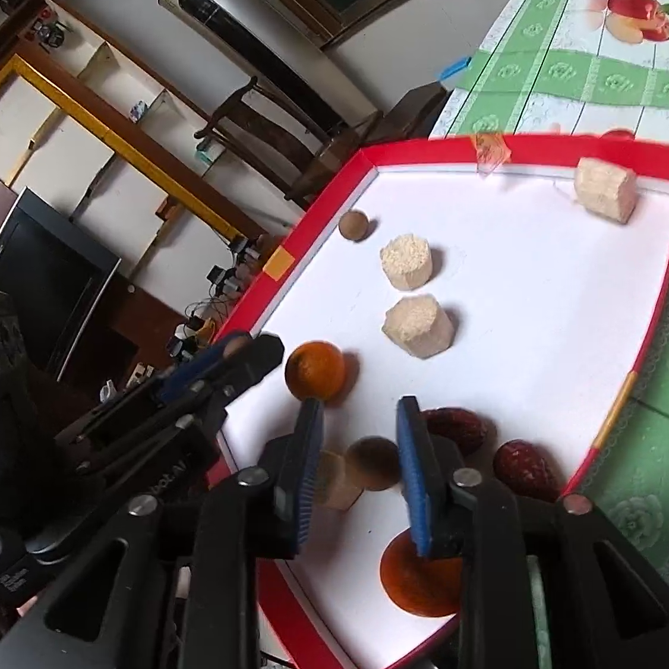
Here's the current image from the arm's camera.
Q1. Which sideways nudge to the tan chunk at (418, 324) is the risky one with the dark red fruit at (520, 466) nearby, right or left from the camera's view?
A1. right

Q2. If you swept your eyes up from the bottom edge of the picture, which of the dark red fruit at (520, 466) or the tan chunk would you come to first?
A2. the dark red fruit

Q3. In 'from the camera, the dark red fruit at (520, 466) is on the ___ of the tan chunk', which option is correct, left or right?
A3. right

Q4. A laser rangefinder at the camera fires one pulse that strikes both the tan chunk and the dark red fruit at (520, 466). Does the reflection off the tan chunk come back earlier?
A4. no

